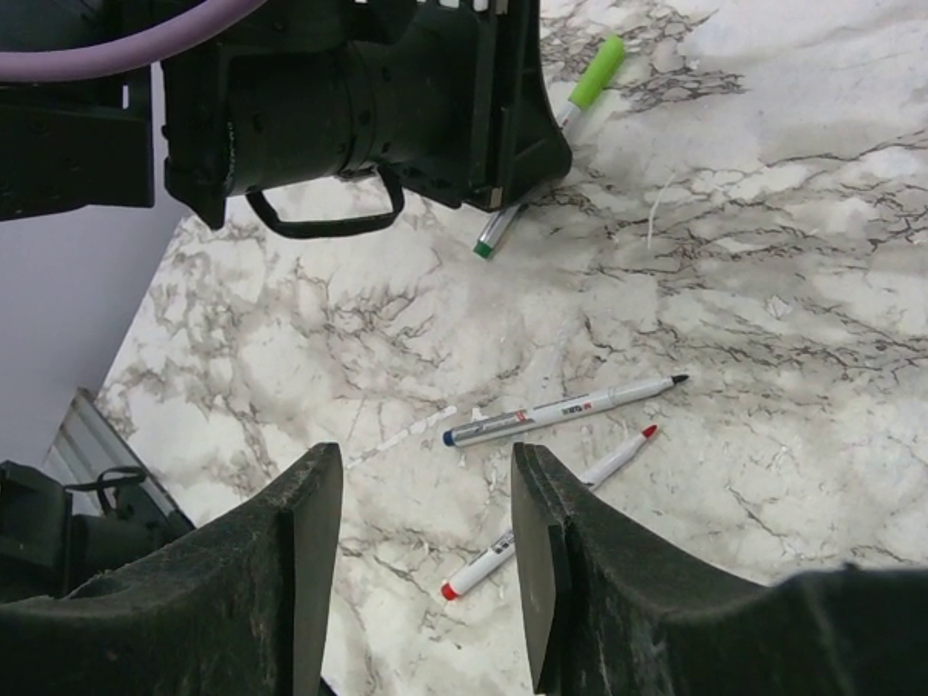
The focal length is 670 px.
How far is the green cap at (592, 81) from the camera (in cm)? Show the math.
Actual size ≈ 4.2 cm
Edges: (577, 105), (621, 40)
Size in the image = √((621 - 577)² + (105 - 40)²) = 78 px
Depth = focal length · actual size / size in the image = 670 · 4.2 / 78 = 36.1 cm
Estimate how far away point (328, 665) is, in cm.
37.9
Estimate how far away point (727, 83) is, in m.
0.328
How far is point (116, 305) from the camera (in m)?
0.713
